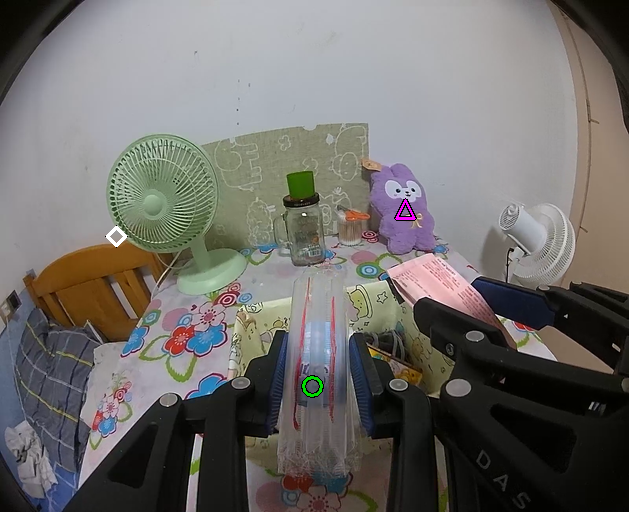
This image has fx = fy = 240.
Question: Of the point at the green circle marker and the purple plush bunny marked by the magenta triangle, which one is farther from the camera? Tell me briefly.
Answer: The purple plush bunny marked by the magenta triangle is deeper.

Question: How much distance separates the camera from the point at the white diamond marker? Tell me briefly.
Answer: Its depth is about 20.4 inches.

